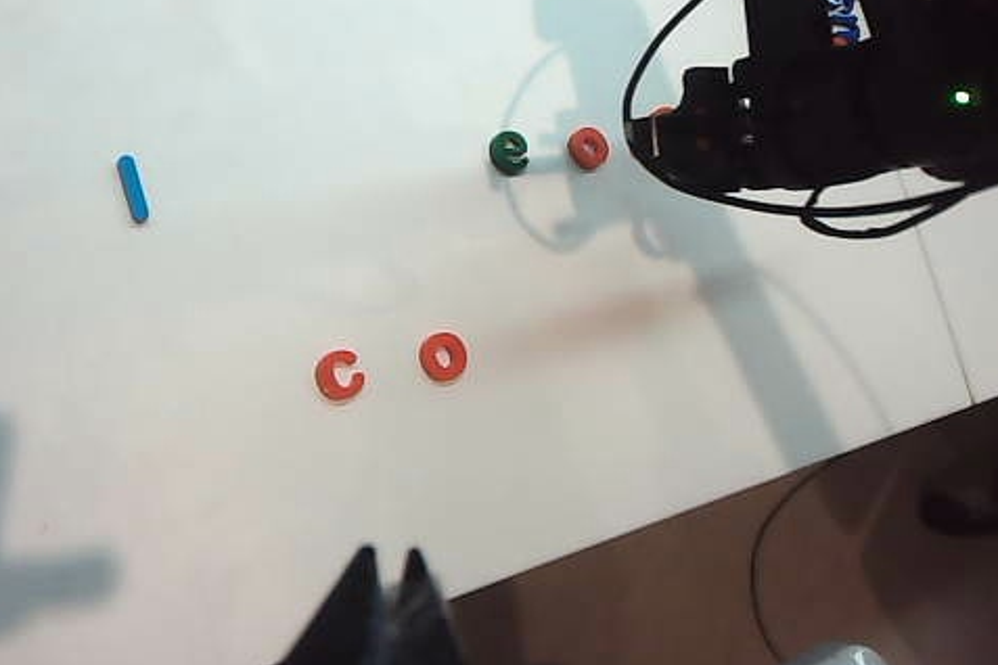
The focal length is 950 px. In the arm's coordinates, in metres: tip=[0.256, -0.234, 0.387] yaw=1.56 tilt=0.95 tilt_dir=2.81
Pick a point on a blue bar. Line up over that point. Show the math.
Blue bar: pixel (130, 178)
Where the gripper would land: (103, 572)
Offset right in the image ≈ -0.017 m, ignoring height (the point only appears right of the landing spot because of the viewpoint)
Offset up in the image ≈ 0.168 m
Image right, in the arm's axes = (cos(yaw), sin(yaw)) = (cos(1.56), sin(1.56)) = (0.011, 1.000)
Image up, in the arm's axes = (-sin(yaw), cos(yaw)) = (-1.000, 0.011)
Move = offset right × image right + offset up × image up = -0.017 × (0.011, 1.000) + 0.168 × (-1.000, 0.011) = (-0.168, -0.015) m
New position = tip + move = (0.256, -0.234) + (-0.168, -0.015) = (0.088, -0.249) m
Length of the move = √((-0.168)² + (-0.015)²) = 0.169 m
Already lined up (within 0.02 m)? 0.169 ≥ 0.02, so no
